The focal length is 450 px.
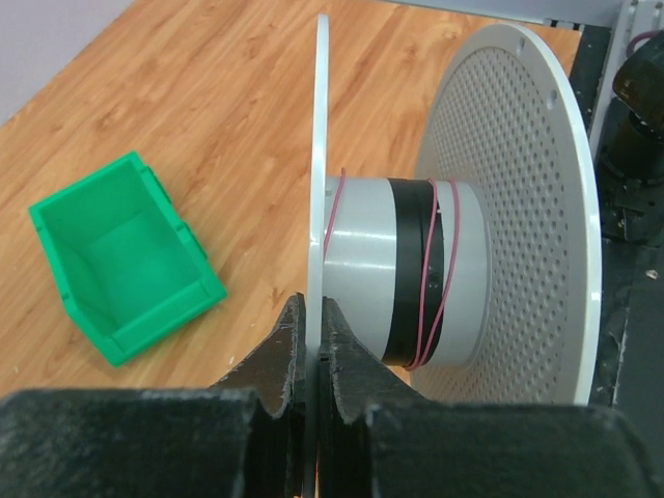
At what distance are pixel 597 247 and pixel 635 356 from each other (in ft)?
1.154

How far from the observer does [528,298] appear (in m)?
0.129

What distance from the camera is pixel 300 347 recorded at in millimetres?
100

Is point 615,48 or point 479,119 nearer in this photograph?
point 479,119

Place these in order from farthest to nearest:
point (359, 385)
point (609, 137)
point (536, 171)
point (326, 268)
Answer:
1. point (609, 137)
2. point (326, 268)
3. point (536, 171)
4. point (359, 385)

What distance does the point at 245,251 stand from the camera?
0.478 m

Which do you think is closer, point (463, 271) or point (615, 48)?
point (463, 271)

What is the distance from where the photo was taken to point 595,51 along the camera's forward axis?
61.9 centimetres

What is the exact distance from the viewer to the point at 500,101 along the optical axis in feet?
0.497

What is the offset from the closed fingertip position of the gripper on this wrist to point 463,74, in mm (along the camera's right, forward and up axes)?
(59, 34, 90)

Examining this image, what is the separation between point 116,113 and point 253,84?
0.642ft

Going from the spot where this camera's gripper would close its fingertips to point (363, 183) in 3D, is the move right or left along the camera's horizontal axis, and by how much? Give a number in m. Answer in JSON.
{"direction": "right", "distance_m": 0.019}

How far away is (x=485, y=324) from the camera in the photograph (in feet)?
0.512

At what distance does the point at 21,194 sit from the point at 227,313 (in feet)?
1.109

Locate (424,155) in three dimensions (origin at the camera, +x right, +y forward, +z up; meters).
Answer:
(0.045, 0.220, 0.046)

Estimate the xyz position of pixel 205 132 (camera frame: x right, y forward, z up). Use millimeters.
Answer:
(-164, 578, 152)

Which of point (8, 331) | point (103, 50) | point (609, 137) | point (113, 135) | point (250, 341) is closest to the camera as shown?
point (250, 341)

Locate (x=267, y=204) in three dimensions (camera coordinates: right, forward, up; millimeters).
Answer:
(-74, 507, 50)

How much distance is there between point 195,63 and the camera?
2.156 ft

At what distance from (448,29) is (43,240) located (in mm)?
584

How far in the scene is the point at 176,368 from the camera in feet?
1.363

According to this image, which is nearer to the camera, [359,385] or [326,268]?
[359,385]

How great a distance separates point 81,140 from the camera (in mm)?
594

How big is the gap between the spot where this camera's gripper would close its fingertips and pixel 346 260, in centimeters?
2.0

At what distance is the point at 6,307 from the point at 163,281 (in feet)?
0.577

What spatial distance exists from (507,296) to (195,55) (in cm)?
66.2

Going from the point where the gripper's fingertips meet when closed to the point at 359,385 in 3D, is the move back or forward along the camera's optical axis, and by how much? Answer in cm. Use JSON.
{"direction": "back", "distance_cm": 7.0}
